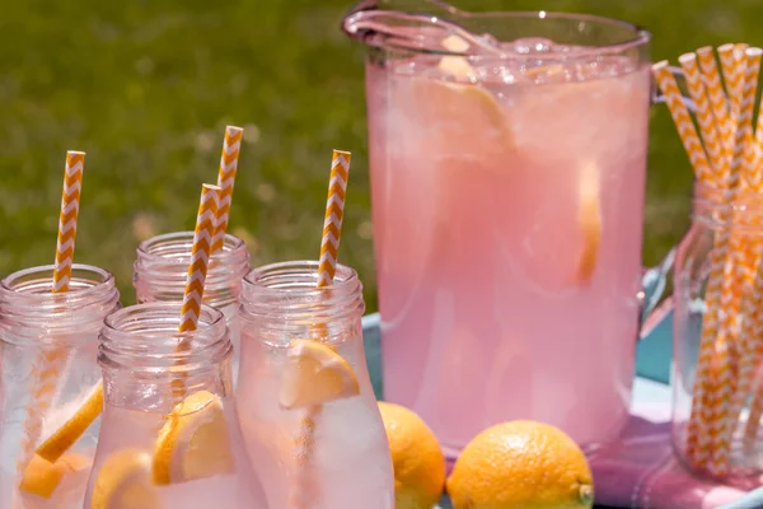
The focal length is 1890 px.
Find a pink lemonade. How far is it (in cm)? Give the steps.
Pixel: (508, 236)
Opposite edges: (504, 45), (511, 419)
Size in the image = sqrt((511 - 504)^2 + (419 - 45)^2) = 374 px
Physical size ≈ 17.2 cm
Distance from the camera = focal length * physical size / size in the image = 1890 * 17.2 / 374 = 86.9 cm
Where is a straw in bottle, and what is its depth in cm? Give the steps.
Pixel: (717, 267)
Opposite edges: (664, 61), (706, 454)
Size in the image = sqrt((706 - 664)^2 + (454 - 61)^2) = 395 px
Physical size ≈ 18.1 cm
Distance from the camera = focal length * physical size / size in the image = 1890 * 18.1 / 395 = 86.6 cm
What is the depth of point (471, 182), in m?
0.858
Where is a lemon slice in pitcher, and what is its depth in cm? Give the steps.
Pixel: (589, 222)
Opposite edges: (586, 281), (590, 164)
Size in the image = sqrt((590 - 586)^2 + (281 - 164)^2) = 117 px
Physical size ≈ 5.4 cm
Distance from the camera = focal length * physical size / size in the image = 1890 * 5.4 / 117 = 87.2 cm
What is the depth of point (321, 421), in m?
0.699
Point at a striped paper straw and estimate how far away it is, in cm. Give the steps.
Pixel: (728, 304)
Opposite edges: (712, 472), (731, 45)
Size in the image = sqrt((731 - 712)^2 + (472 - 45)^2) = 427 px
Physical size ≈ 19.4 cm
Distance from the camera = focal length * physical size / size in the image = 1890 * 19.4 / 427 = 85.9 cm
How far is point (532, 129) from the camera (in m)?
0.848
